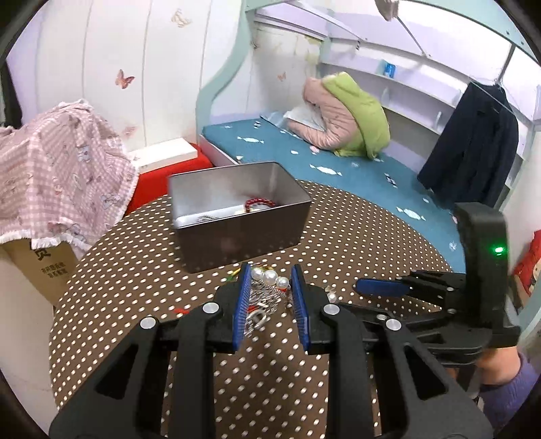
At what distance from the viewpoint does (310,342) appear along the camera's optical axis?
0.064m

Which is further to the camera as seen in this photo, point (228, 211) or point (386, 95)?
point (386, 95)

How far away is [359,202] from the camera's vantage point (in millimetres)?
350

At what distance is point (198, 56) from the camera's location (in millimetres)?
991

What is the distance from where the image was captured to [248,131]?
4.424ft

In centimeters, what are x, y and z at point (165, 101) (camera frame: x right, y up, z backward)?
(-67.9, 75.3, -106.4)

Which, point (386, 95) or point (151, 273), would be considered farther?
point (386, 95)

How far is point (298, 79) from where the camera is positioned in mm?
1553

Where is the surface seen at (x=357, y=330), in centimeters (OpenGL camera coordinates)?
(3.2, -4.1, -6.3)

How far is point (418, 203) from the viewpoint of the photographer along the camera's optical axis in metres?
0.953

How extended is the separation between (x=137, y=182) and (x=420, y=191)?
1.677 m

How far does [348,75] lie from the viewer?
1.104 meters

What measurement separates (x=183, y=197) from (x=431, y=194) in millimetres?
1461

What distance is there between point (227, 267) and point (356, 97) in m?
1.365

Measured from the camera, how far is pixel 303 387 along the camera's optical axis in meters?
0.130

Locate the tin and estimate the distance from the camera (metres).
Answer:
(237, 233), 0.195 metres

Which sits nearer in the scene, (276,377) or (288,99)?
(276,377)

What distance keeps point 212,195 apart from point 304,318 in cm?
22.1
